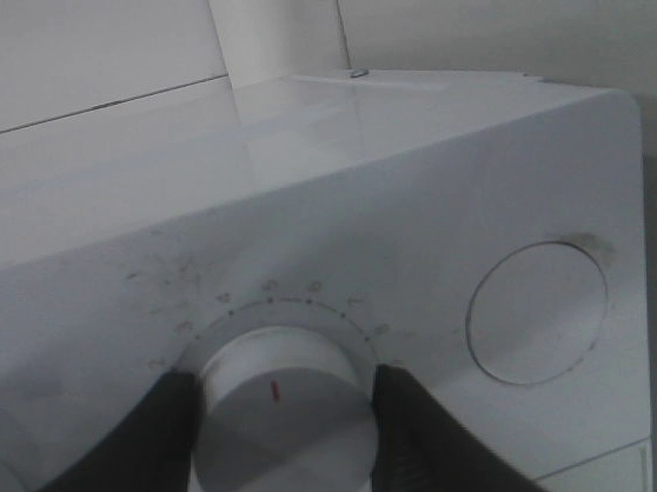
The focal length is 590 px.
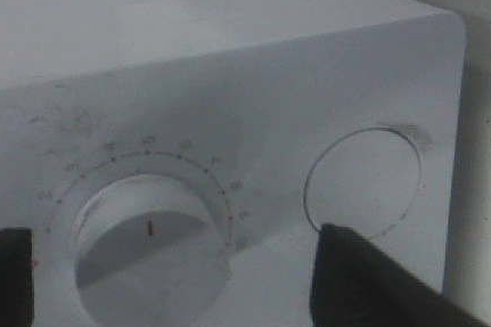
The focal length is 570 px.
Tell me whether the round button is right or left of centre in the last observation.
right

